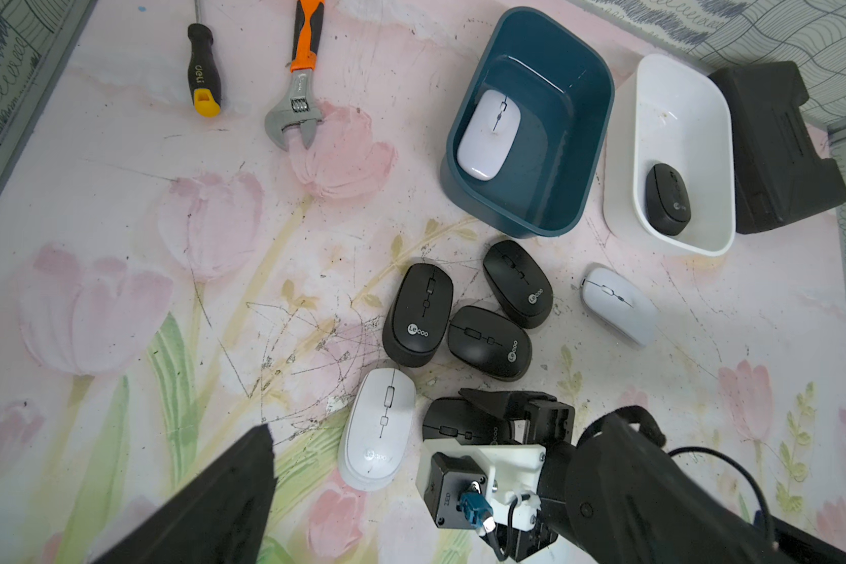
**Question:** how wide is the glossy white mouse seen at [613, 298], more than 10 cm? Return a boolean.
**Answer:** false

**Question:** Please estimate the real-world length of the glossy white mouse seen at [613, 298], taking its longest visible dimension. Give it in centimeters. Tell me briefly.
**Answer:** My estimate is 10.9 cm.

